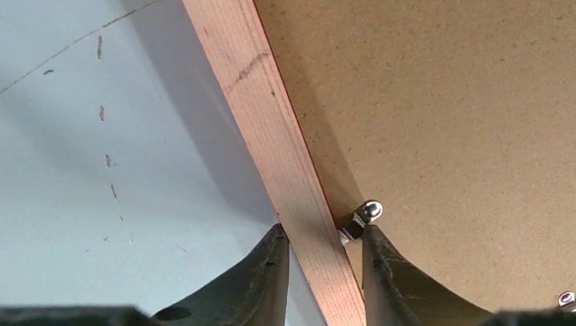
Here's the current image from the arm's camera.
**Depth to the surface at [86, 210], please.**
14.5 cm

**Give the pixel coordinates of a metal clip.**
[360, 217]

